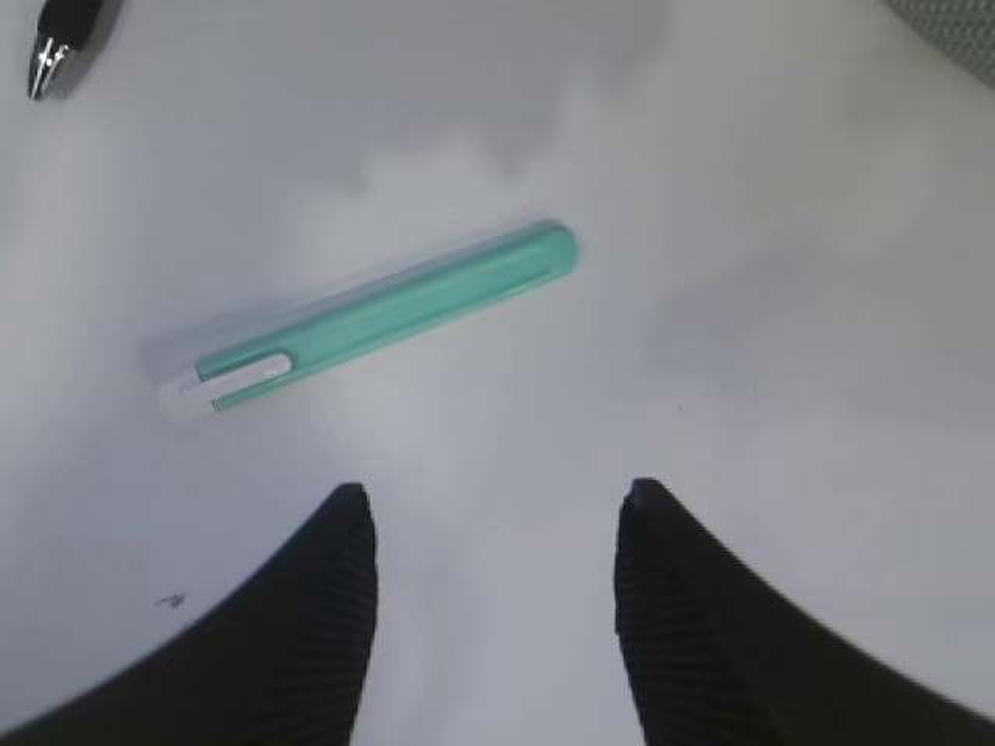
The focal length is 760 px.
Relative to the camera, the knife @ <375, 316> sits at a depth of 225 mm.
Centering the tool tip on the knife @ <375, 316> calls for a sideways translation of 33 mm to the left.
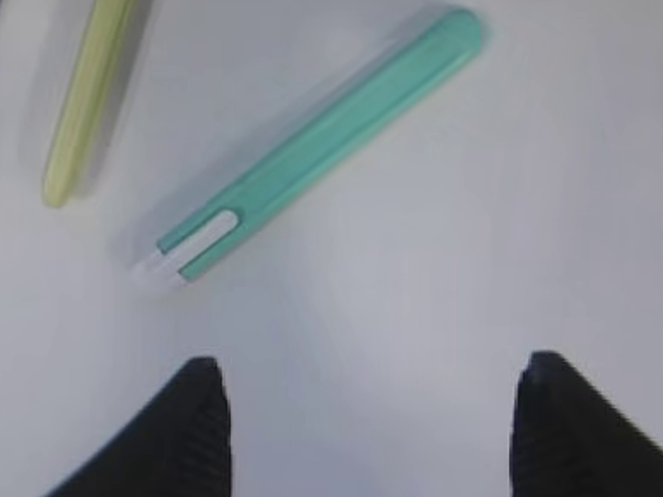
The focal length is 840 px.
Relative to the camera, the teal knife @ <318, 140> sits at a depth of 250 mm.
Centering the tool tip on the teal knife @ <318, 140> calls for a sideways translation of 12 mm to the left.
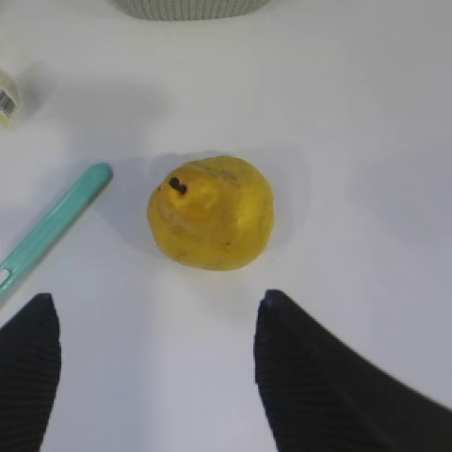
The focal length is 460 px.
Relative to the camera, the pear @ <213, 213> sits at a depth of 229 mm.
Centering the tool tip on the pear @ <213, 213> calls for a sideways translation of 32 mm to the right.
